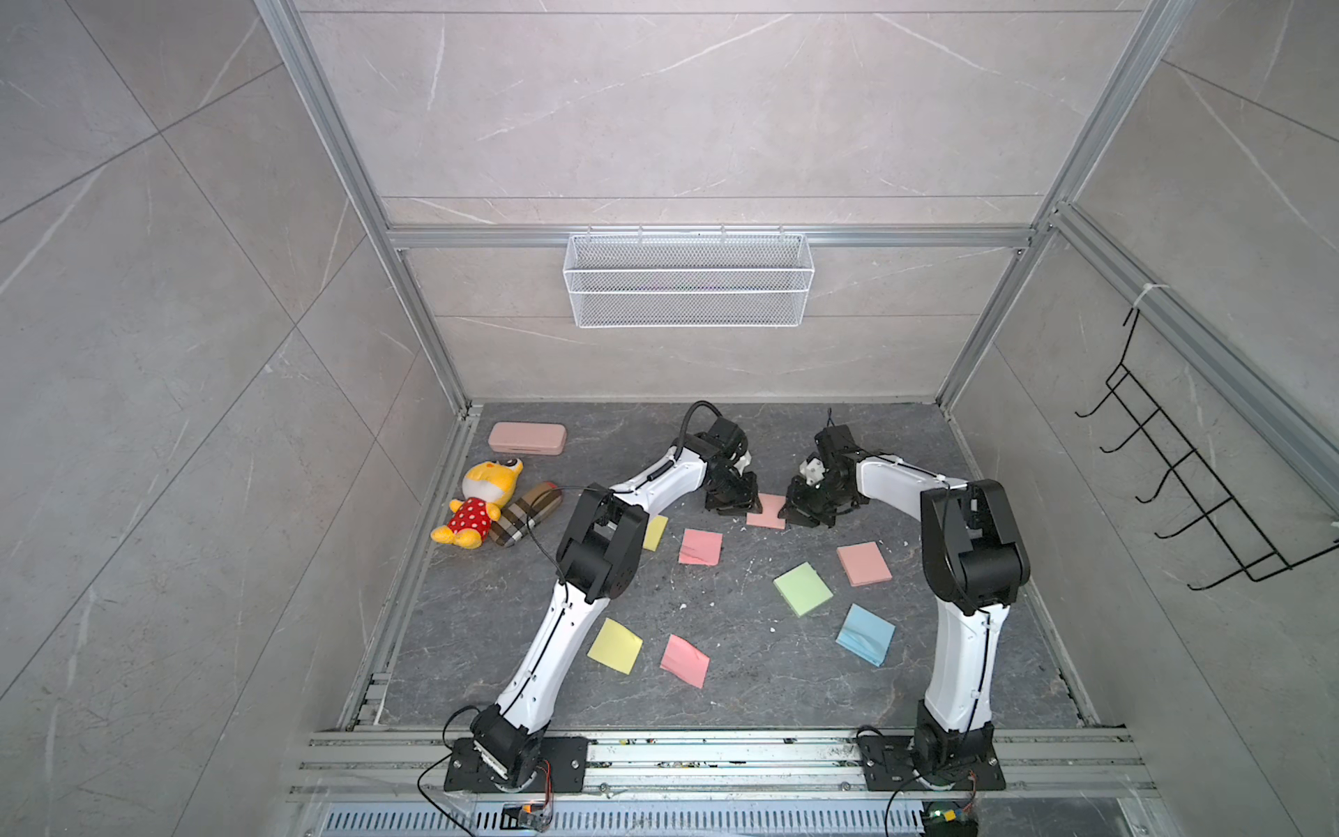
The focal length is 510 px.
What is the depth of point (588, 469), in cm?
110.9
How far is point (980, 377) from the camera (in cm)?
118.4
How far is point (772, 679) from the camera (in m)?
0.83
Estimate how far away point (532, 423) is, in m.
1.19
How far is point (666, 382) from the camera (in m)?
1.23
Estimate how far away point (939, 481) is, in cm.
62.0
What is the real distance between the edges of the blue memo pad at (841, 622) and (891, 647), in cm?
8.6
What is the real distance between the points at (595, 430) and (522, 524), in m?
0.29
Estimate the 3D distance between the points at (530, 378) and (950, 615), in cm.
98.3
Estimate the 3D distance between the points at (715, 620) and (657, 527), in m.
0.21
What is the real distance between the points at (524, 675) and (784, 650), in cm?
43.3
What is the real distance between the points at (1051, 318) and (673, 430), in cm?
77.3
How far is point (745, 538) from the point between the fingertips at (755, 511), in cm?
5.8
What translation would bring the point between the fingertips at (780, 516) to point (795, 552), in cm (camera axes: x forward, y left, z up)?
-4.2, -2.0, -6.2
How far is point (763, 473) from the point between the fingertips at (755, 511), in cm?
10.6
